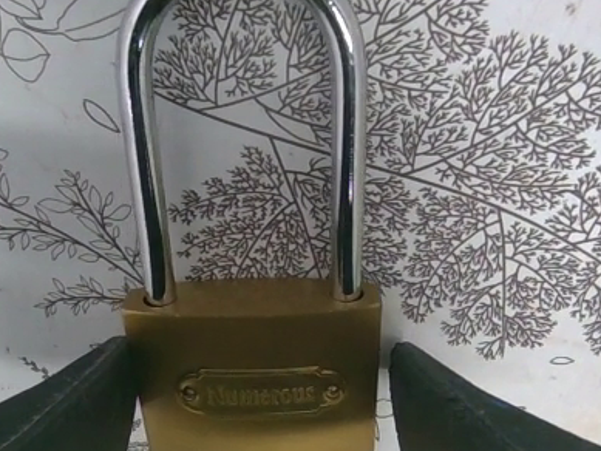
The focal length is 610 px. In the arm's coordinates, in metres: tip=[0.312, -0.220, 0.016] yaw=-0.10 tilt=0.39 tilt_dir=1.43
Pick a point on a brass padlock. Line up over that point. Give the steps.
Brass padlock: at (260, 368)
Going straight down, the gripper lands at: (262, 355)
Error right in the image ≈ 0.000 m
Error up in the image ≈ 0.004 m
Image right, in the arm's axes = (cos(yaw), sin(yaw)) = (cos(-0.10), sin(-0.10)) = (0.995, -0.100)
Image up, in the arm's axes = (-sin(yaw), cos(yaw)) = (0.100, 0.995)
Move = error right × image right + error up × image up = 0.000 × (0.995, -0.100) + 0.004 × (0.100, 0.995) = (0.000, 0.004) m
Target = tip + move = (0.312, -0.220) + (0.000, 0.004) = (0.312, -0.216) m
Length of the move = √(0.000² + 0.004²) = 0.004 m
Already lined up (within 0.02 m)? 0.004 < 0.02, so yes
